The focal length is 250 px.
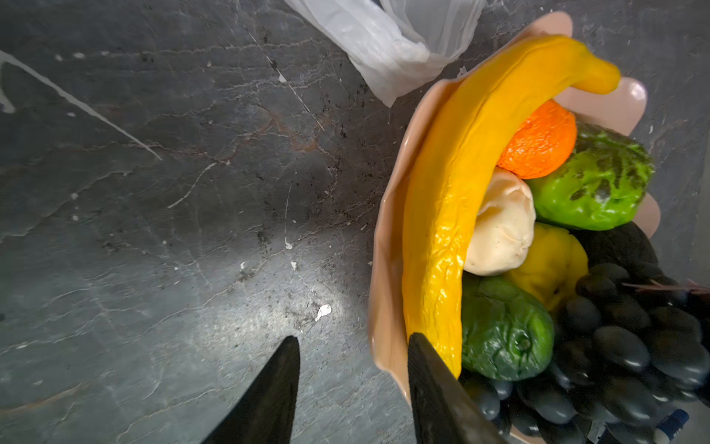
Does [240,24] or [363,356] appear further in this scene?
[363,356]

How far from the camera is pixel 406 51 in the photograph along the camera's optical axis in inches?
4.88

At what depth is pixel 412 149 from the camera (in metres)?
0.11

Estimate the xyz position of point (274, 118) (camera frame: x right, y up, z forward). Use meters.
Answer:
(-0.047, 0.052, 0.147)

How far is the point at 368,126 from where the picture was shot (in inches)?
6.71

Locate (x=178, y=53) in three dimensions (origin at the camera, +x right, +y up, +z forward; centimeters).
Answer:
(-9.0, 7.5, 12.7)

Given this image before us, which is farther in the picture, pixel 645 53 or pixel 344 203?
pixel 645 53

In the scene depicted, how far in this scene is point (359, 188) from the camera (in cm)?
17.3

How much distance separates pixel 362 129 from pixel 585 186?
0.448ft

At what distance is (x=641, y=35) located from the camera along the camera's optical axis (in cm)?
28.8

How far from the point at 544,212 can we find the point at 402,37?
0.445 feet

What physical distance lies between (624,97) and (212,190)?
10.70 inches

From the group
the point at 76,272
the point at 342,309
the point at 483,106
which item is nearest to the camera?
the point at 483,106

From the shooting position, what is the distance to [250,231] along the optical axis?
0.15 metres

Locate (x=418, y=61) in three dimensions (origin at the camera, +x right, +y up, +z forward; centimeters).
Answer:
(3.3, 7.3, 12.9)

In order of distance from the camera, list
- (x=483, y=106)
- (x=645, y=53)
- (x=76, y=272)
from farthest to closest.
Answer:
(x=645, y=53)
(x=76, y=272)
(x=483, y=106)

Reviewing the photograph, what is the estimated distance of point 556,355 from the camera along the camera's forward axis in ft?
0.43

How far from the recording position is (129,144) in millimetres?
123

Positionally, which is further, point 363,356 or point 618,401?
point 363,356

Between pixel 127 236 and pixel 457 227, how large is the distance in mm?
162

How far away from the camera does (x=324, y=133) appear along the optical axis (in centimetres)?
15.9

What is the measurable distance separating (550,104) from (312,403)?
0.745 ft

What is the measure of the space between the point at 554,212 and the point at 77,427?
11.50 inches
